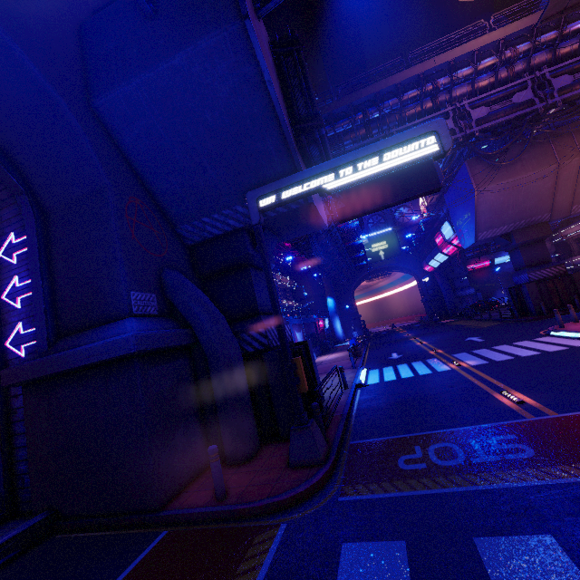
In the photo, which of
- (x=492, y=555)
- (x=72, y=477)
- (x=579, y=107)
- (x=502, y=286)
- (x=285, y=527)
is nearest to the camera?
(x=492, y=555)

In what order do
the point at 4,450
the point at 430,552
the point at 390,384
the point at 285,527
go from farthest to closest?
the point at 390,384 > the point at 4,450 > the point at 285,527 > the point at 430,552

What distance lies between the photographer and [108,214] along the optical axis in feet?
26.5

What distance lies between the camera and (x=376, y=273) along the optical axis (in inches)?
2299

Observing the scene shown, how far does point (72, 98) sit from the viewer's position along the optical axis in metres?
7.72

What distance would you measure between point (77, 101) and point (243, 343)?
841cm

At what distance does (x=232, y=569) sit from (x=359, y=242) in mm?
35203

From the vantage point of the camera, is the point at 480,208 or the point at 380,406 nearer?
the point at 380,406

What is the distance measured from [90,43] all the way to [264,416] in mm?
12342

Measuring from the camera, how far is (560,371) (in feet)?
32.2

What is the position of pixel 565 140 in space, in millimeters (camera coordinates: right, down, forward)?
(20703, -11221, 21828)

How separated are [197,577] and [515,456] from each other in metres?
6.02

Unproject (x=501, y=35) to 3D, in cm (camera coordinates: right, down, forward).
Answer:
(1370, -1646, 1878)

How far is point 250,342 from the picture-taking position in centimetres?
1007

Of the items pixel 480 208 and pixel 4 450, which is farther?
pixel 480 208

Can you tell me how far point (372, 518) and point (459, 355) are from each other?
553 inches

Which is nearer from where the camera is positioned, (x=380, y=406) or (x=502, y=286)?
(x=380, y=406)

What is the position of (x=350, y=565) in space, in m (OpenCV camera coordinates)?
(0.83, 3.80, 4.01)

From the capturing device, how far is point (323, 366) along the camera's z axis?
78.4 feet

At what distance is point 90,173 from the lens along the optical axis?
8.14m

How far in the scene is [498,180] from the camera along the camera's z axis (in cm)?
2286

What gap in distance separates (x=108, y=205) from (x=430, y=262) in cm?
4765

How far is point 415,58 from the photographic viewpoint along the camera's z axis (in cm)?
7219
